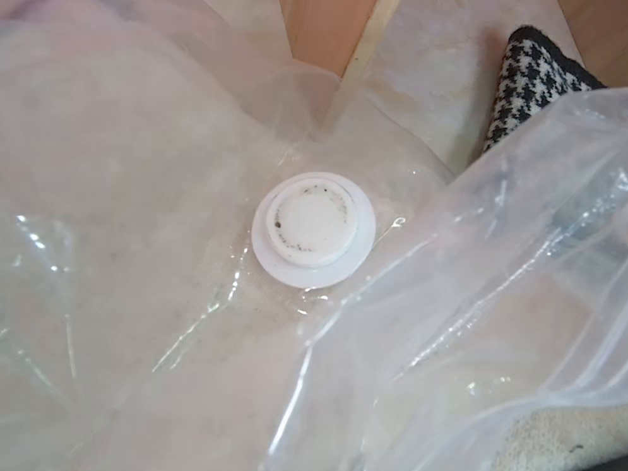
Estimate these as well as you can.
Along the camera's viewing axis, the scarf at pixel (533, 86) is 38.5 cm out.
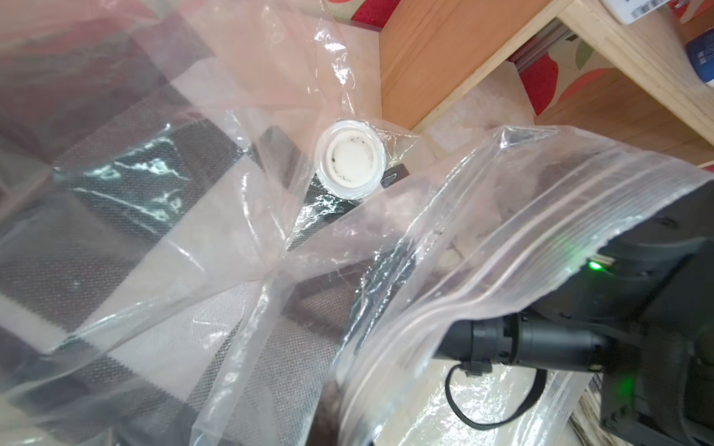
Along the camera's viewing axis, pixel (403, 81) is 36.7 cm out.
